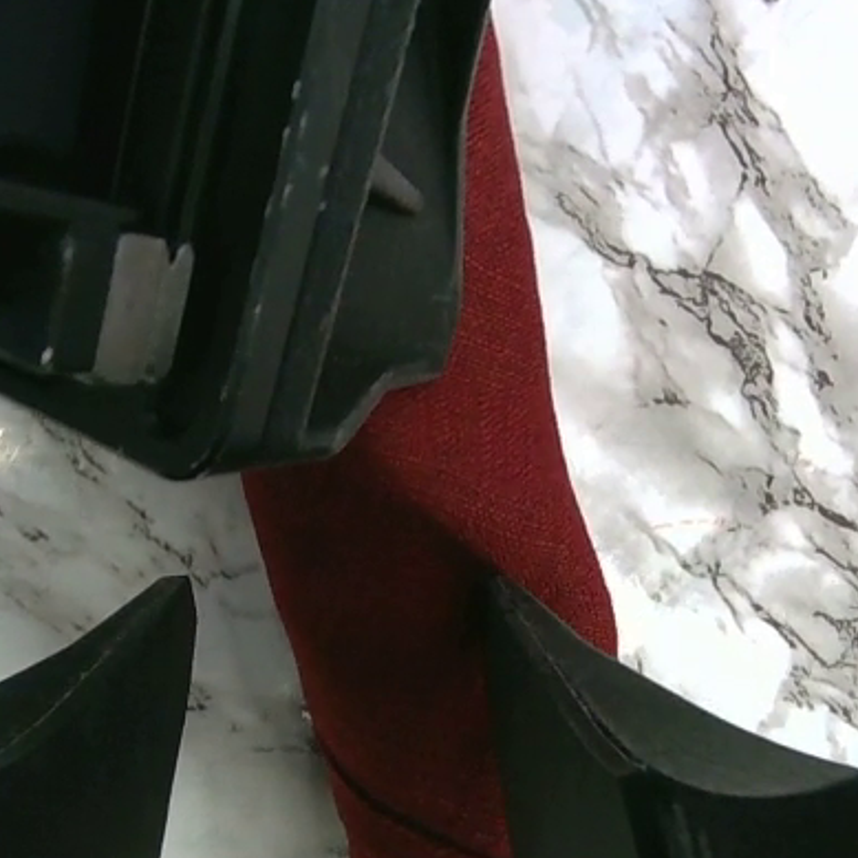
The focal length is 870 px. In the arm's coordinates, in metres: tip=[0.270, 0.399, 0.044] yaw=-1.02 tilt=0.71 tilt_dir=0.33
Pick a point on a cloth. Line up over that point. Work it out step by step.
Cloth: pixel (448, 492)
Where the gripper would land: (333, 597)
Gap right in the picture ≈ 0.020 m
Gap up in the picture ≈ 0.018 m
Picture right, in the arm's axes = (cos(yaw), sin(yaw)) = (cos(-1.02), sin(-1.02)) = (0.523, -0.852)
Picture up, in the arm's axes = (-sin(yaw), cos(yaw)) = (0.852, 0.523)
Move = gap right × picture right + gap up × picture up = 0.020 × (0.523, -0.852) + 0.018 × (0.852, 0.523) = (0.026, -0.008) m
New position = tip + move = (0.270, 0.399) + (0.026, -0.008) = (0.296, 0.391) m
Length of the move = √(0.026² + (-0.008)²) = 0.027 m
Already lined up (within 0.02 m)? 0.027 ≥ 0.02, so no
